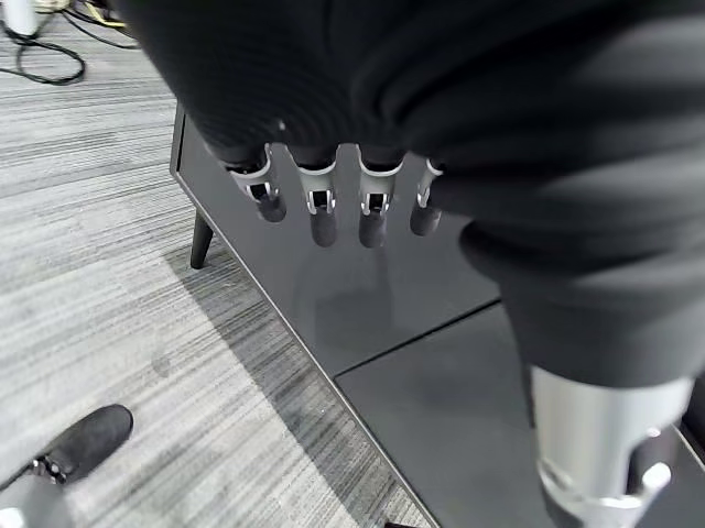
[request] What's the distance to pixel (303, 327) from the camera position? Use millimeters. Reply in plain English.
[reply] From where the picture was taken, pixel (303, 327) is about 512 mm away.
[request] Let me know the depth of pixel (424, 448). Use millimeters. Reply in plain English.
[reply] From the viewpoint of this photo, pixel (424, 448) is 434 mm away.
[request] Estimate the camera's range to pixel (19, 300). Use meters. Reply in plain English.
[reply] The camera is separated from pixel (19, 300) by 0.539 m.
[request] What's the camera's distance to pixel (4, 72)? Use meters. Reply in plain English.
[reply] The range from the camera to pixel (4, 72) is 0.668 m.
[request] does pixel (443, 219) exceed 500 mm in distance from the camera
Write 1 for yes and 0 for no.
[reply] 0
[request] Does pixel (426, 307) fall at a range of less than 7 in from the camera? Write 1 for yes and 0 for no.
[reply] 0
